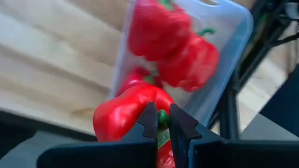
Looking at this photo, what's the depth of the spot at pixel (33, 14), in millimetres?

190

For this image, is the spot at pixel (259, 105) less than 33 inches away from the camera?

Yes.

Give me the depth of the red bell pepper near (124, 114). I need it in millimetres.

99

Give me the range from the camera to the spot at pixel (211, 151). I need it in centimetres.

4.4

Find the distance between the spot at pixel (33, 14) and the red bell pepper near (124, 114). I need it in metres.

0.193

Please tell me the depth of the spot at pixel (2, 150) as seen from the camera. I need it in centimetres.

24.5

